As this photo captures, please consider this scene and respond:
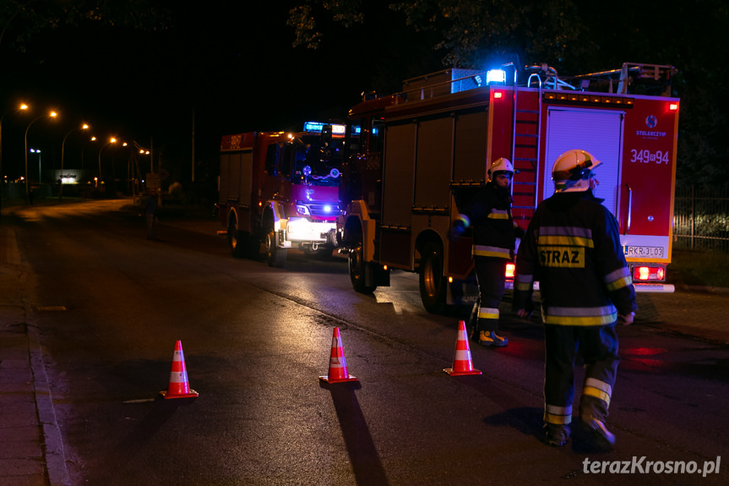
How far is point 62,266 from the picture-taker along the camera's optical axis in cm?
1795

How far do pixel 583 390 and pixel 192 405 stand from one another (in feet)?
10.3

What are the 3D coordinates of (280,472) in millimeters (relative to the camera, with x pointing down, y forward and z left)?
(1425, 4938, 519)

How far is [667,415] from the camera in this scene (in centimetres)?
621

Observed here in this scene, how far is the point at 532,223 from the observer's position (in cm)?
558

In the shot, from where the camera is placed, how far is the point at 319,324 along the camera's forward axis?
34.7ft

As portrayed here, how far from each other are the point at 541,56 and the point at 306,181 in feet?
23.5

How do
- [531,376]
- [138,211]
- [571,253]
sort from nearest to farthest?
[571,253] < [531,376] < [138,211]

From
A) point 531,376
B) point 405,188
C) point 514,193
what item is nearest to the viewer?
point 531,376

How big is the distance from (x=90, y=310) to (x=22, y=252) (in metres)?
11.3

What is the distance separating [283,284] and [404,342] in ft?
19.9

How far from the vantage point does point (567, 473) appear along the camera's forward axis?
4.88 metres

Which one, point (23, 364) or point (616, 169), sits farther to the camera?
point (616, 169)

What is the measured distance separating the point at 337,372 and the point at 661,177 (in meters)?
5.67

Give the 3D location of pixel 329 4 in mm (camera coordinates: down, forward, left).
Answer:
(-6055, 20234, 880)

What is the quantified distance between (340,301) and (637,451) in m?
7.78

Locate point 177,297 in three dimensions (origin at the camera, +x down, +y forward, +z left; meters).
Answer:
(0.90, 13.05, 3.06)

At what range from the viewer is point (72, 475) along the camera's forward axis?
4922mm

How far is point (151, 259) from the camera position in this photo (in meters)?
19.8

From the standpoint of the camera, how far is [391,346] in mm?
8992

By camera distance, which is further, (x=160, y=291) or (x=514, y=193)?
(x=160, y=291)

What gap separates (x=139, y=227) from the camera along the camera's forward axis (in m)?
35.2

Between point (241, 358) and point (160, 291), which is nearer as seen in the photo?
point (241, 358)
